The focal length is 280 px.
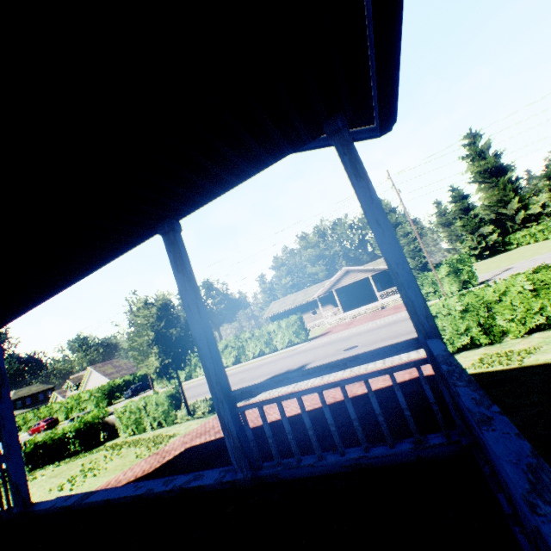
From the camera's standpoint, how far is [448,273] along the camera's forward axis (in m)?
24.2

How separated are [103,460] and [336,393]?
29.6ft

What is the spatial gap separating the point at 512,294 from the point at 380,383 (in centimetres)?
508

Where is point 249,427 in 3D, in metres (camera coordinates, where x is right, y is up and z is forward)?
(-0.32, -1.86, 3.37)

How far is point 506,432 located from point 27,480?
769 cm

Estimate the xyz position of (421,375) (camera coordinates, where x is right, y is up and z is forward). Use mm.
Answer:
(1405, -966, 2652)

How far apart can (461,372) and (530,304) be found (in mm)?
9951

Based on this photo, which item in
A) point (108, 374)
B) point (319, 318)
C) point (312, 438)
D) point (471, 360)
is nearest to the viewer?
point (312, 438)

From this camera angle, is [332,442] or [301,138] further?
[332,442]

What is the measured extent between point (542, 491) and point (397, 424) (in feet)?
18.0

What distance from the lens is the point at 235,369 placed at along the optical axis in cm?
2791

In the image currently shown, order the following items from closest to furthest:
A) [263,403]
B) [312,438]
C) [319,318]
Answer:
[312,438] → [263,403] → [319,318]

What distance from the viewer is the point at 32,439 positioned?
44.2 ft

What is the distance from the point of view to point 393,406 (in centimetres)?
632

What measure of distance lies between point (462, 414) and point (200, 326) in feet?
9.49

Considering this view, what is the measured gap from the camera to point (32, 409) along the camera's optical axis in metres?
71.6

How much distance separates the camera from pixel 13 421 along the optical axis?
17.5 feet

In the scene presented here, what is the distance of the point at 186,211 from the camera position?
373cm

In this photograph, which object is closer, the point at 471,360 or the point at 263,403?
the point at 263,403

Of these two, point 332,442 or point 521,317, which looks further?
point 521,317

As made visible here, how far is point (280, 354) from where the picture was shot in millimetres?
26625

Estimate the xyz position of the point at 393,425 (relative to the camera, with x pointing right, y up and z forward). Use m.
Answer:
(2.28, -2.91, 5.34)

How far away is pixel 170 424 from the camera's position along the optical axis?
13891 mm
